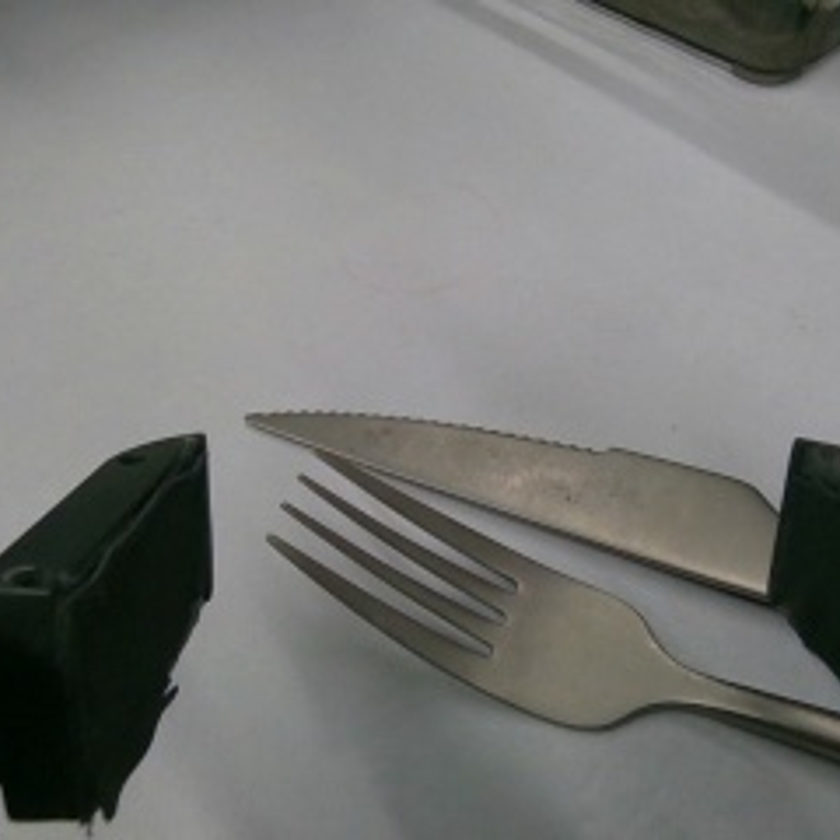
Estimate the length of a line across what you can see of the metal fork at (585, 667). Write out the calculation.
Actual span: about 2.2 cm
Edges: (557, 723), (620, 598)
Span in pixels = sqrt((620 - 557)^2 + (723 - 598)^2) = 140 px
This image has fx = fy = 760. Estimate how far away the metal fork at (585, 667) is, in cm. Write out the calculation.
Depth = focal length * actual span / span in pixels = 760 * 2.2 / 140 = 11.9 cm
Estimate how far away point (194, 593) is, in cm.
8.6
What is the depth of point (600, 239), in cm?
17.3
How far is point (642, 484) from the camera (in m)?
0.14
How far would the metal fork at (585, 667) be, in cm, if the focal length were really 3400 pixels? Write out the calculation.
Depth = focal length * actual span / span in pixels = 3400 * 2.2 / 140 = 53.4 cm
